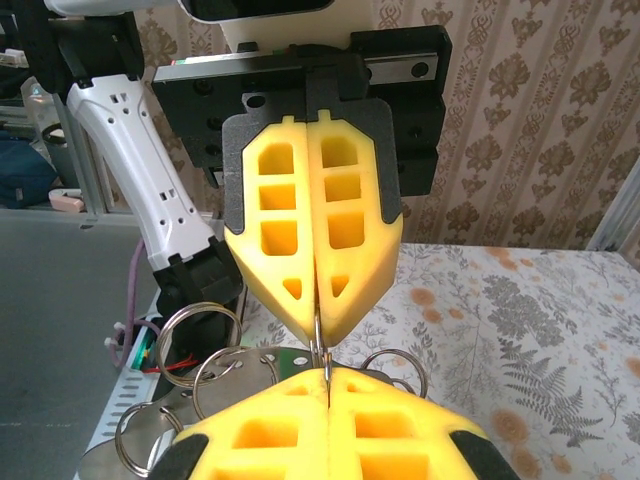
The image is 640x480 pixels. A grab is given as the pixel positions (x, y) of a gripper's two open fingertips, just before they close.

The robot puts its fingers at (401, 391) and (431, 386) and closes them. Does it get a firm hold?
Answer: Yes

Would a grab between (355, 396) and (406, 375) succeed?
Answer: No

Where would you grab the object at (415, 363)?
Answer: [[399, 380], [428, 381]]

